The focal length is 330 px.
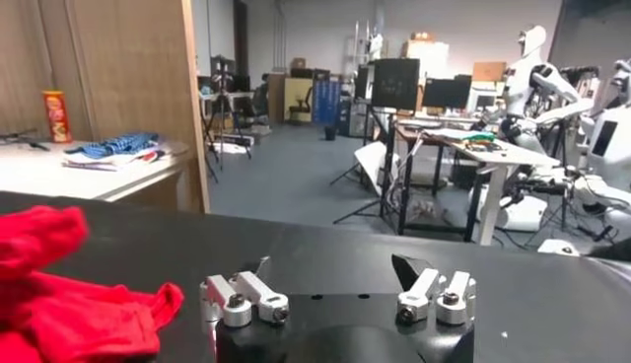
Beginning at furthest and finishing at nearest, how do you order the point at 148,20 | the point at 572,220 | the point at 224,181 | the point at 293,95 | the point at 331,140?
the point at 293,95, the point at 331,140, the point at 224,181, the point at 572,220, the point at 148,20

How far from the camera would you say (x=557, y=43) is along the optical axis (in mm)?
6518

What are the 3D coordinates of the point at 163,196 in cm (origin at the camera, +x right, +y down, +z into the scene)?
(-66.0, 4.1, 138.4)

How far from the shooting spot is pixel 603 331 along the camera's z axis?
425 mm

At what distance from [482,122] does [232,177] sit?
8.518 feet

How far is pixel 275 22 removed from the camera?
23.146 ft

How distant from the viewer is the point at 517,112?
2.451 metres

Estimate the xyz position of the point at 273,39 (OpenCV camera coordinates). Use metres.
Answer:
(-0.971, -3.244, 7.146)

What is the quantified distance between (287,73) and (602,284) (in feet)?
24.348

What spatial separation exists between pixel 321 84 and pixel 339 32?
1.156 m

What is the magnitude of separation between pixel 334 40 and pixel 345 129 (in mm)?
2125

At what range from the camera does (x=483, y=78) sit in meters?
6.347

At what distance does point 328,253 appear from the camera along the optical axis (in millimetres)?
588

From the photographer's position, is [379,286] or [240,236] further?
[240,236]

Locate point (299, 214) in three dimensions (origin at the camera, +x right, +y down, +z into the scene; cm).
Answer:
(-15.6, 23.2, 277.7)

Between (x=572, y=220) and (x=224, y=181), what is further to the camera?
(x=224, y=181)

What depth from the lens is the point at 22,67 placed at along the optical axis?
1.541 m

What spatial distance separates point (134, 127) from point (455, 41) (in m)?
7.014

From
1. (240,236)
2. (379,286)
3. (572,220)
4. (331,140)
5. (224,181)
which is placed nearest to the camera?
(379,286)

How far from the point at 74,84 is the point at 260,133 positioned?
4528mm

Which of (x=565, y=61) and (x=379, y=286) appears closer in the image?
(x=379, y=286)

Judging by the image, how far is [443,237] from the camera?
7.944ft

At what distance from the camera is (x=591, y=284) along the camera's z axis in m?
0.524
